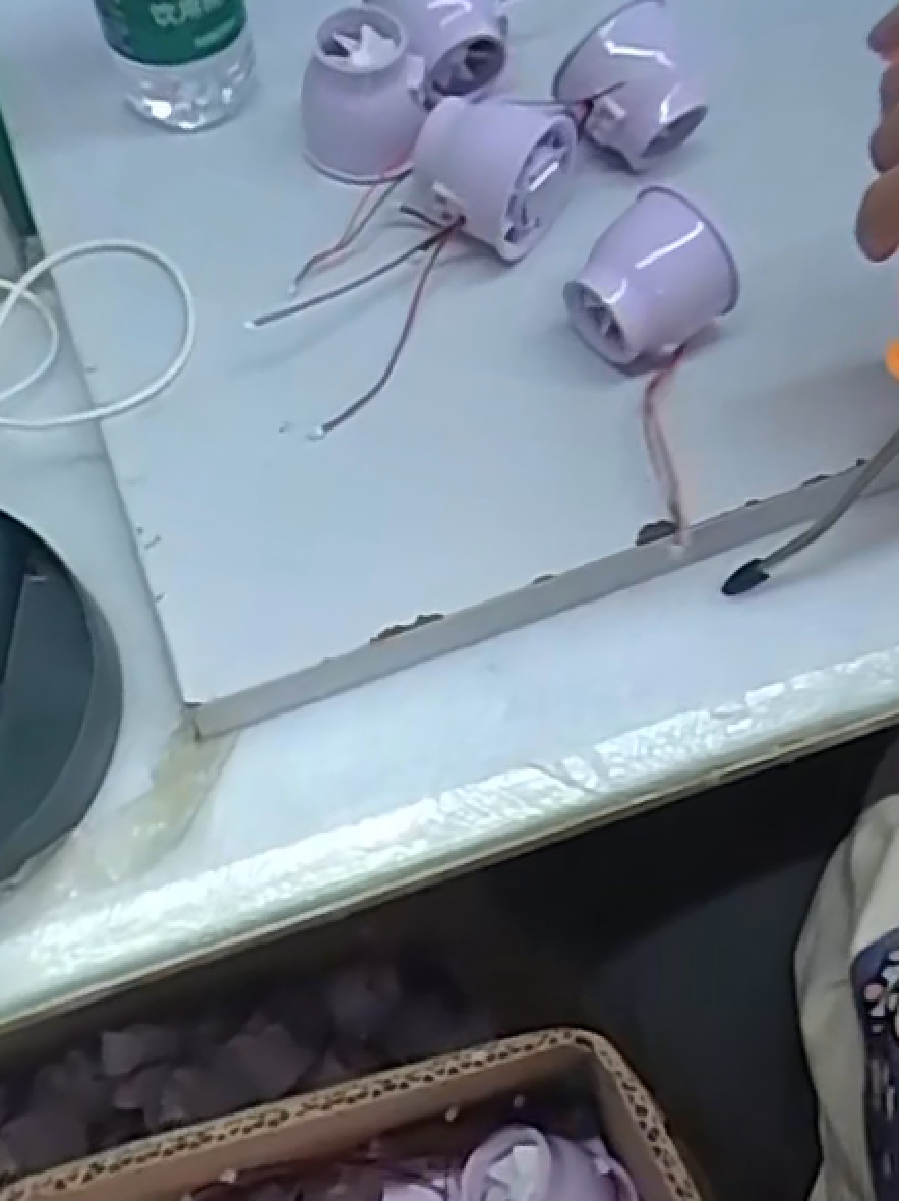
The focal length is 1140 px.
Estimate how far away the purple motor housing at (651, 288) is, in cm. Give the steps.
Opposite edges: (711, 221), (587, 346)
Actual span: about 7.0 cm
Apparent span = sqrt((711 - 587)^2 + (346 - 221)^2) = 176 px
Distance = focal length * actual span / apparent span = 1140 * 7.0 / 176 = 45.3 cm
